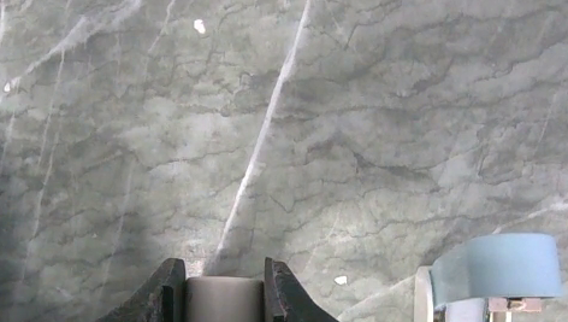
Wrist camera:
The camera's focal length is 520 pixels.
Query: Compute the depth of the spot at pixel (397, 176) in camera coordinates. In meters, please. Answer in a sentence.
Result: In this image, the depth of the spot at pixel (397, 176) is roughly 0.194 meters.
Query: Quick one: depth of the spot at pixel (289, 42) in meters? Answer in a sentence.
Result: From the lens, the spot at pixel (289, 42) is about 0.187 meters away.
Query: Let me know the depth of the spot at pixel (333, 0). In meters, please. Answer in a sentence.
Result: Measured from the camera, the spot at pixel (333, 0) is 0.184 meters away.
Query: distance from the spot at pixel (397, 176) to the spot at pixel (95, 159) in meters? Answer in a sentence.
Result: Measured point to point, the spot at pixel (397, 176) and the spot at pixel (95, 159) are 0.115 meters apart.
Query: Check whether the distance from the camera to the spot at pixel (356, 274) exceeds 0.3 meters.
Result: no
